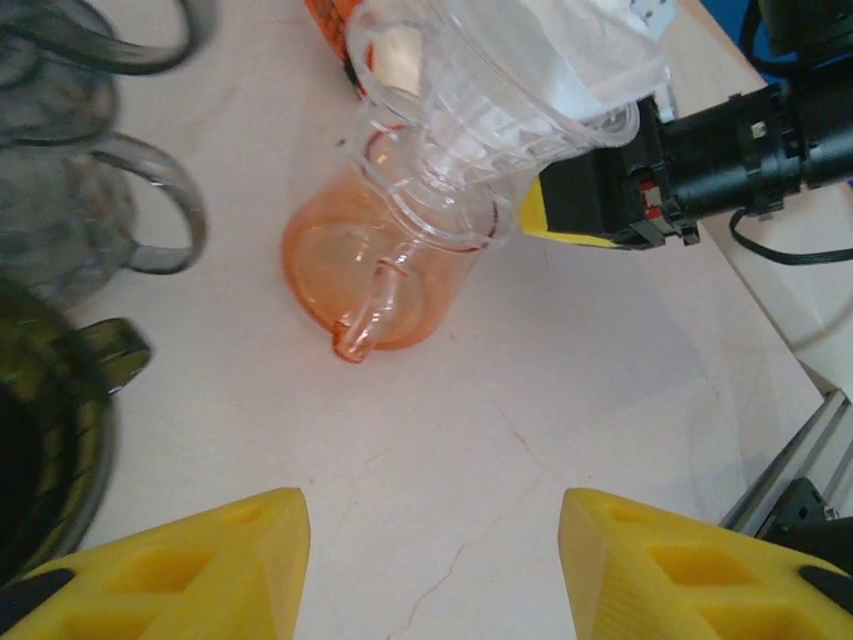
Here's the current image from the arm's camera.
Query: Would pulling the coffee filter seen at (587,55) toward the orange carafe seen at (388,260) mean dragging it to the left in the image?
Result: yes
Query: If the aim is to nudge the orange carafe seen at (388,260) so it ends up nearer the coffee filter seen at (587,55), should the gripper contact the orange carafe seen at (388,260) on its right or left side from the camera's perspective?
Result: left
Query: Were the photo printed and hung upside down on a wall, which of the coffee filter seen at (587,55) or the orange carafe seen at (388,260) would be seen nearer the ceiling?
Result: the orange carafe
